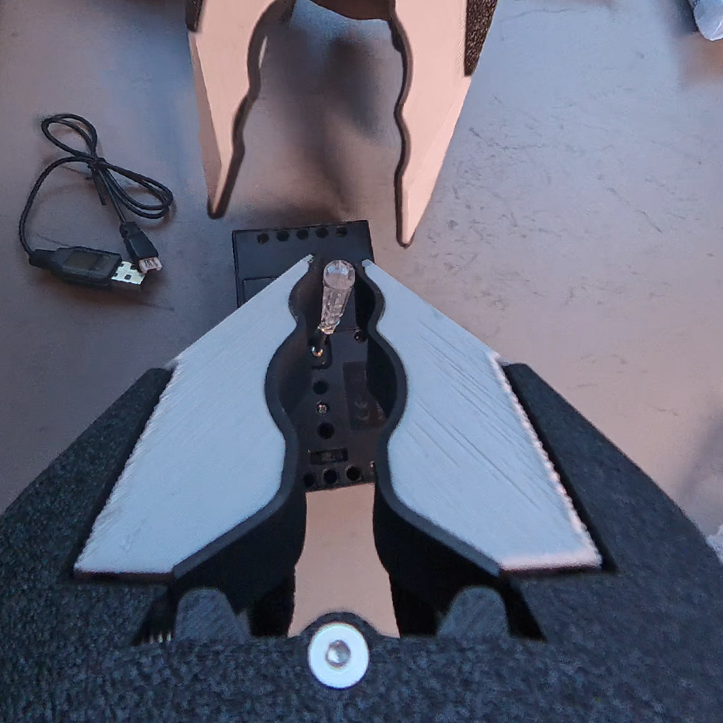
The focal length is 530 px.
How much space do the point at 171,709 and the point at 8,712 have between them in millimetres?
17

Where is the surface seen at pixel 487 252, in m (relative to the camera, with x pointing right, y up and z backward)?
(0.059, 0.053, -0.244)

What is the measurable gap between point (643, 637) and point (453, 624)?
0.02 m

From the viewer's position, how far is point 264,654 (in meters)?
0.05

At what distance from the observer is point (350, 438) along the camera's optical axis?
0.20m

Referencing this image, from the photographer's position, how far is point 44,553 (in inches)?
2.59

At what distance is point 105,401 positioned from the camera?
20.9cm

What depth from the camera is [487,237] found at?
0.25 metres

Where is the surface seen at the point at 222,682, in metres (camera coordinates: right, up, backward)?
(-0.013, -0.030, -0.052)

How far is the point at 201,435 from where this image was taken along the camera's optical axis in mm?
82

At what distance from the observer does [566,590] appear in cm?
6.5

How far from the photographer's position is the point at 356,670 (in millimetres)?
55

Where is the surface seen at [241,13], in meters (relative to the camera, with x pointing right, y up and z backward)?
(-0.040, 0.118, -0.165)

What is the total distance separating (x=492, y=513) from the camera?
73mm
